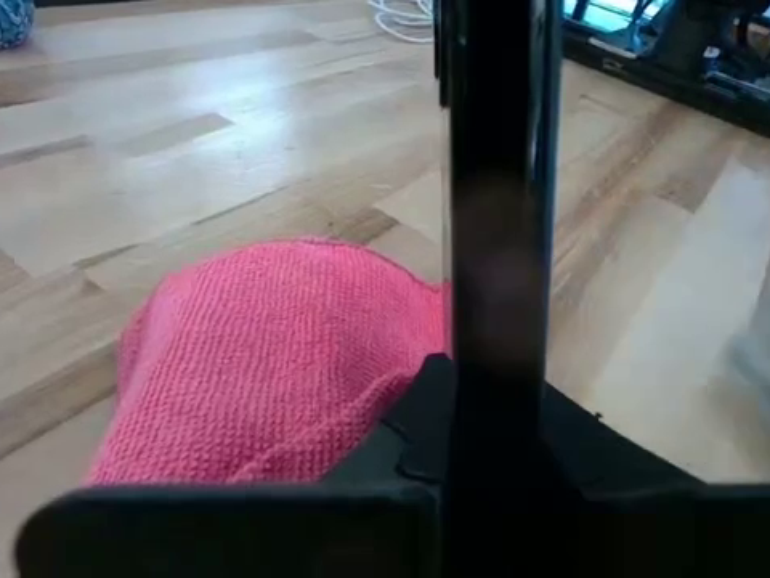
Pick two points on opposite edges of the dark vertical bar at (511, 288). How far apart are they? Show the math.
Physical span ~ 1.3 cm
Edges: (453, 288), (547, 288)
Span in the image = 547 - 453 = 94 px
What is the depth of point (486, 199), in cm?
6.6
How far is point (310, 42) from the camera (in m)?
0.434
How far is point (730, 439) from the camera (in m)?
0.190
